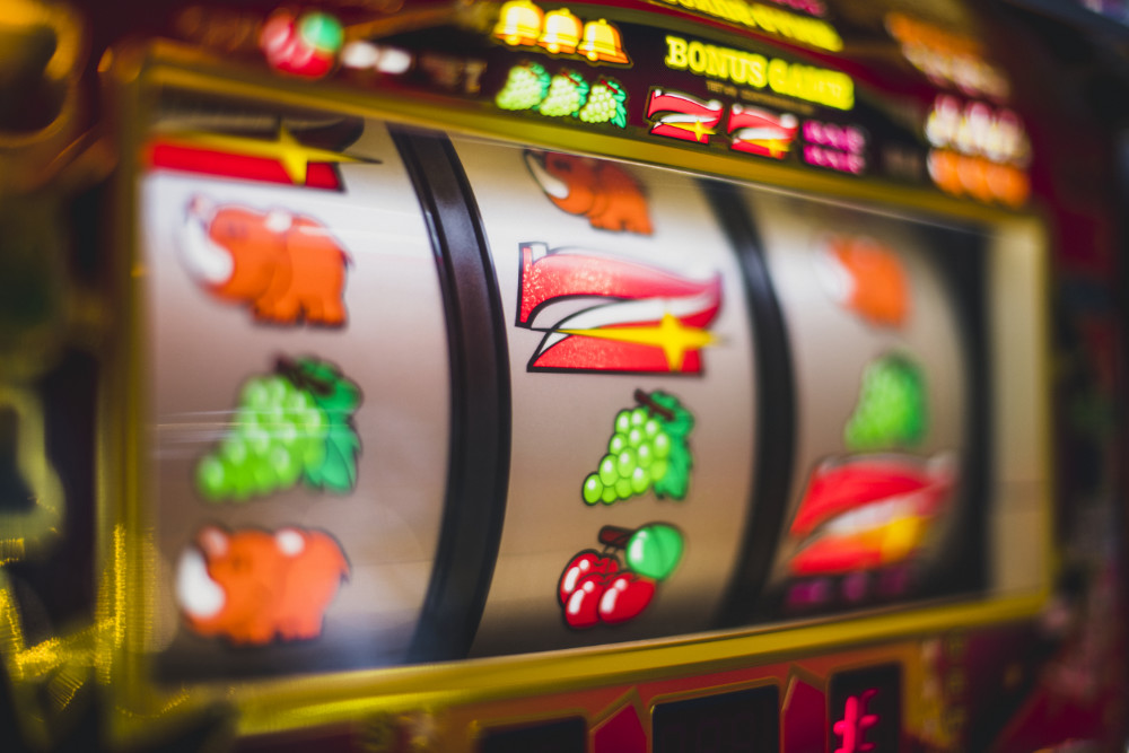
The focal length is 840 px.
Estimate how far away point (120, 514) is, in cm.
17.7
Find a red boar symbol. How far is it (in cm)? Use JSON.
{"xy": [260, 583], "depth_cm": 19.6}
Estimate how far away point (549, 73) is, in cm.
22.1
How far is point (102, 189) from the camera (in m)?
0.183
